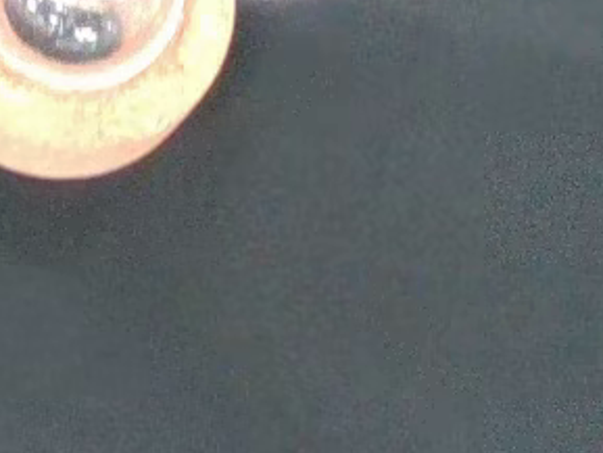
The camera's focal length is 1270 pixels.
the depth at the spot at (x=533, y=239)?
(a) 14.1 inches (b) 9.4 inches
a

Any idea how far the spot at (x=274, y=218) is from the spot at (x=303, y=120)?
(a) 1.1 inches (b) 0.7 inches
a

How far off is the spot at (x=303, y=120) from whoever took this picture?
(a) 8.6 inches (b) 21.1 inches (c) 13.5 inches
c

need distance the spot at (x=328, y=376) to the spot at (x=533, y=239)
(a) 5.2 inches (b) 2.8 inches (c) 9.4 inches (d) 1.5 inches
b

what's the real distance the spot at (x=15, y=266) to the spot at (x=105, y=69)
(a) 2.2 inches (b) 4.7 inches
a

Depth reading at the spot at (x=105, y=69)?
(a) 7.8 inches (b) 11.6 inches
b

Please verify whether the lens is less than 6 inches from the spot at (x=15, y=266).
(a) No (b) Yes
a

